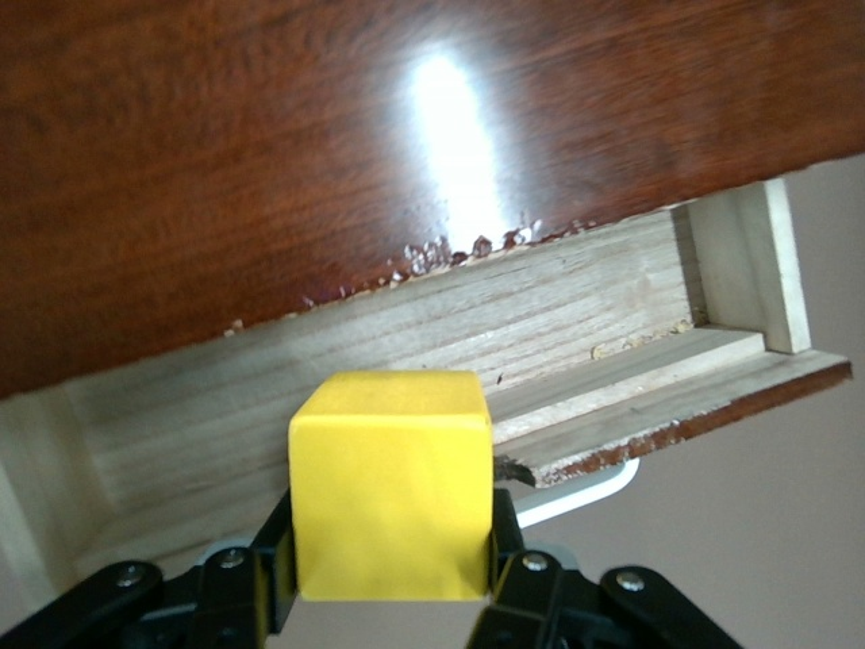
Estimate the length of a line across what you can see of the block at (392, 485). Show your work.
Actual size ≈ 5.2 cm
Edges: (290, 487), (492, 485)
Apparent size = √((492 - 290)² + (487 - 485)²) = 202 px
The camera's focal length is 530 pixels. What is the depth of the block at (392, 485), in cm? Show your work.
Depth = focal length × actual size / apparent size = 530 × 5.2 / 202 = 13.6 cm
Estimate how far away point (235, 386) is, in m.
0.23
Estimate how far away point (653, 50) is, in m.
0.16
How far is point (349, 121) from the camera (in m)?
0.15
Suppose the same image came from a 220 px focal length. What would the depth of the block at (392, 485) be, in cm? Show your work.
Depth = focal length × actual size / apparent size = 220 × 5.2 / 202 = 5.7 cm
